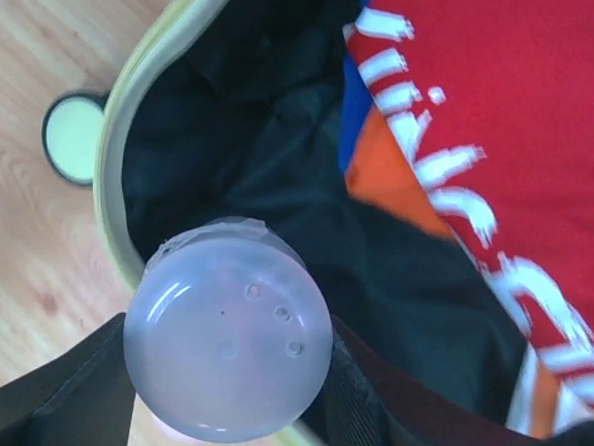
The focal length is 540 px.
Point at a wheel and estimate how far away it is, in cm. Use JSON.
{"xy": [72, 127], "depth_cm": 30.5}
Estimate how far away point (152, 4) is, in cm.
34.5
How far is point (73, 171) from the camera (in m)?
0.31
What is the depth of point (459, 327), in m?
0.32
